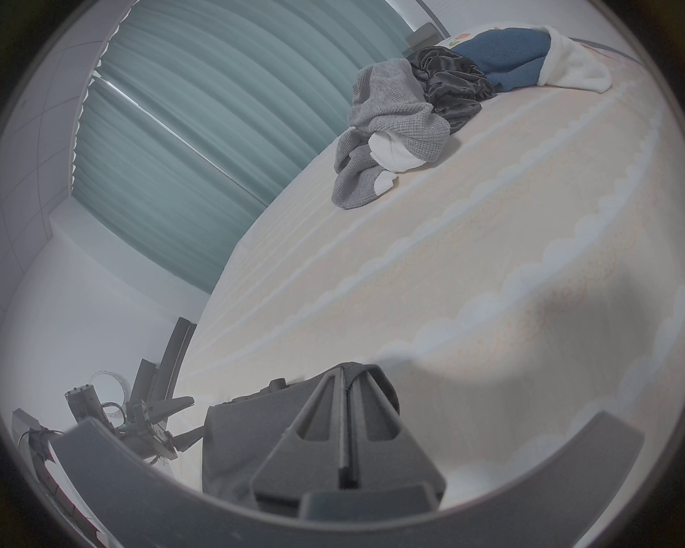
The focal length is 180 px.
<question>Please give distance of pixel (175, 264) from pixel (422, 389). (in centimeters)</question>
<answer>Roughly 266.3 cm.</answer>
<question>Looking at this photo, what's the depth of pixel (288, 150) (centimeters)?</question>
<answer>Somewhere near 115.2 cm.</answer>
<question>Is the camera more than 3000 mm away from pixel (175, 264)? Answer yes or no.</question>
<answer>no</answer>
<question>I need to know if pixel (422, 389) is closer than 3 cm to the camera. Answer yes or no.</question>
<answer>no</answer>
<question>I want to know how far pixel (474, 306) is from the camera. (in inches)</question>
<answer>Approximately 3.4 in.</answer>
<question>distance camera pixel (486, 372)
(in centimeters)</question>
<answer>6.7 cm or so.</answer>
